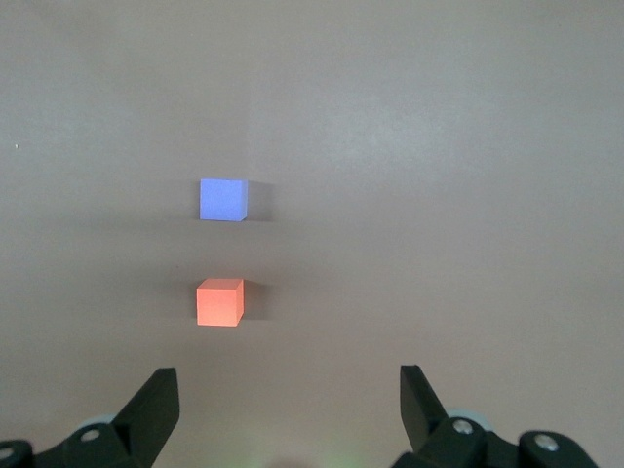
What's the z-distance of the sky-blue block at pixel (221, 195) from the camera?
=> Approximately 55.6 cm
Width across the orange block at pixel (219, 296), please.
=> Approximately 7.0 cm
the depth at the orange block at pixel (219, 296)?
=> Approximately 58.0 cm
